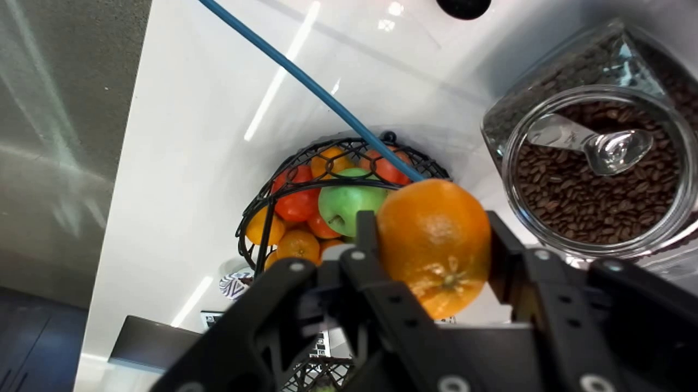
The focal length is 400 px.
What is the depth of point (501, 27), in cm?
36.5
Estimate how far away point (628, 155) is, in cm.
34.1
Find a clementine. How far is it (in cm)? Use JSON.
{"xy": [433, 247], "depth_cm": 14.3}
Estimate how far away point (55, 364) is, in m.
3.66
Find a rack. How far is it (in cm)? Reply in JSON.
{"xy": [293, 187], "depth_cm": 41.2}
